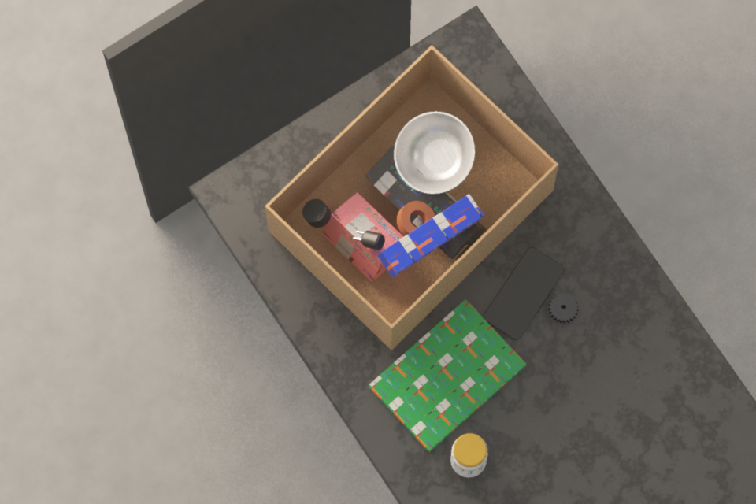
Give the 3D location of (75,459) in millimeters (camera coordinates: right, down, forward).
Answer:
(-607, 417, 6103)

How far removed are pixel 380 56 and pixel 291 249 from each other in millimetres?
1001

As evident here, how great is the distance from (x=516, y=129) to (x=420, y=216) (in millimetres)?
221

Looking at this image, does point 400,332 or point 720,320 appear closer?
point 400,332

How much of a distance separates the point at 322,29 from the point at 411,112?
1.582 ft

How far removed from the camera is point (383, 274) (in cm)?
525.0

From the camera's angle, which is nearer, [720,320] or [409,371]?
[409,371]

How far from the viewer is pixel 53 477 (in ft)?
19.994

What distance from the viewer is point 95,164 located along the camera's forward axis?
6.254 meters

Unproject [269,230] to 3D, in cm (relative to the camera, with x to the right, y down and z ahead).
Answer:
(-18.7, -3.7, 525.5)

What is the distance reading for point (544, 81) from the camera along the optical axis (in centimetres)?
629.5

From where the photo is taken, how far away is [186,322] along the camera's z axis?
242.98 inches

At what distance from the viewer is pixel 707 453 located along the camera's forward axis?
16.977 feet

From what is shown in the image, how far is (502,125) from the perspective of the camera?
5196 mm

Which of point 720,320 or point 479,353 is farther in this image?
point 720,320

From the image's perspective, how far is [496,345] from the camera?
5205mm

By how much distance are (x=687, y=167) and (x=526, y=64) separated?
0.398 metres
